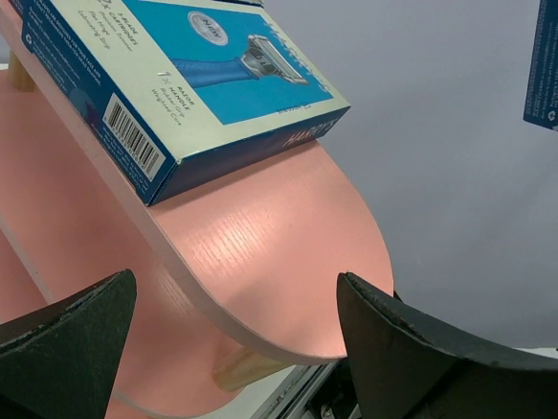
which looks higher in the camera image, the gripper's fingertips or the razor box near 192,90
the razor box near 192,90
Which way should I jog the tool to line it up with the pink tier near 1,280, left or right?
left
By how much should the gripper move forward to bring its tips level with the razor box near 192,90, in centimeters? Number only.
9.2
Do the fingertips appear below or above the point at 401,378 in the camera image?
above
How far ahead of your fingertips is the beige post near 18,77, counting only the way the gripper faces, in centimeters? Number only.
27.0
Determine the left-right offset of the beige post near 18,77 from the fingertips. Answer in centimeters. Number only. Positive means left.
22.9
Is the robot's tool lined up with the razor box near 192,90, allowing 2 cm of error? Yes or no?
no
